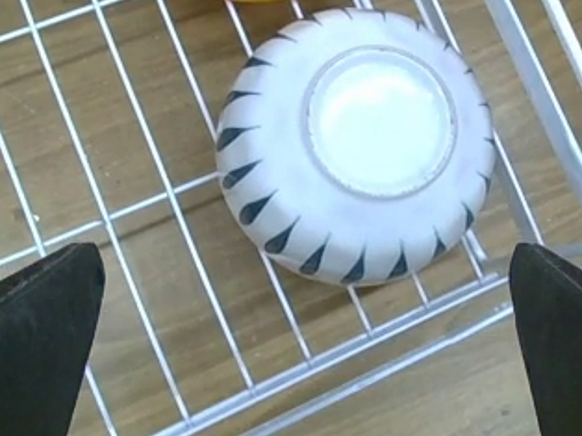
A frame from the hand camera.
Tell me the width of the upturned white ribbed bowl at [354, 145] in the real world. Tell me briefly. Somewhere near 4.1 inches.
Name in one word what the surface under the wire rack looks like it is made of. Wood
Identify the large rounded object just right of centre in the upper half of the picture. An upside-down white bowl
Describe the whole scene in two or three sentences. A white bowl with dark teardrop-shaped marks around its side lies upside down on a white wire rack above a brown wood-grain surface. Two black gripper fingers reach in from the left and right, and a bit of something yellow shows at the top edge.
